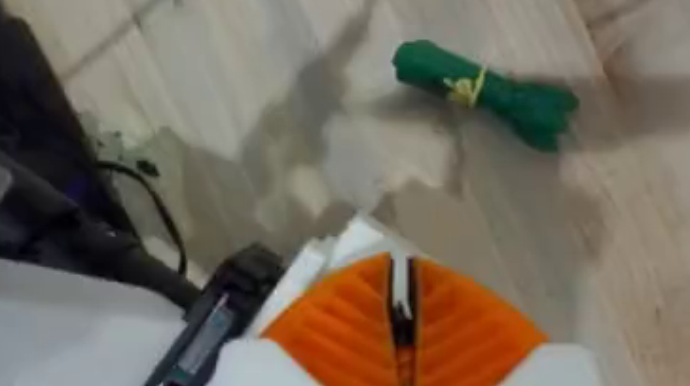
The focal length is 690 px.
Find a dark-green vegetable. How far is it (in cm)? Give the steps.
Location: (488, 87)
Edge pixels: (401, 43), (569, 126)
Size in pixels = sqrt((569 - 401)^2 + (126 - 43)^2) = 187 px
Actual size ≈ 9.8 cm
Distance from the camera = focal length * actual size / size in pixels = 690 * 9.8 / 187 = 36.2 cm
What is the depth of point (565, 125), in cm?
36.2
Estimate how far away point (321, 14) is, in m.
0.39
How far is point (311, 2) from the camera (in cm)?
38.6
